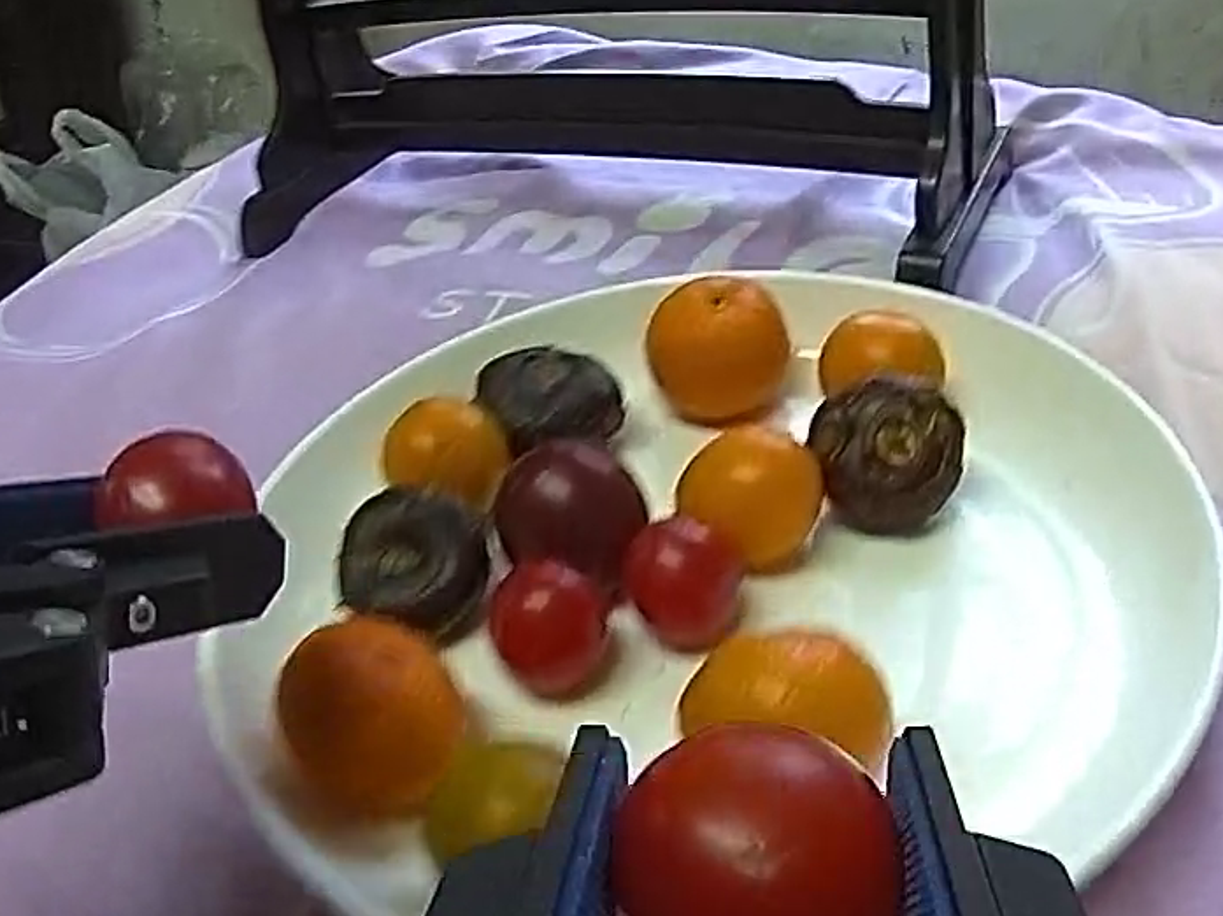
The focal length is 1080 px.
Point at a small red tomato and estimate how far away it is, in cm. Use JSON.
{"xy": [679, 569], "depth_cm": 25.7}
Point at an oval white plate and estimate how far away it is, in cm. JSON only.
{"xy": [1050, 625], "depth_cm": 26.2}
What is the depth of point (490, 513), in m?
0.297
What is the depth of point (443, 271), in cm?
43.4
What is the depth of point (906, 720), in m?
0.245
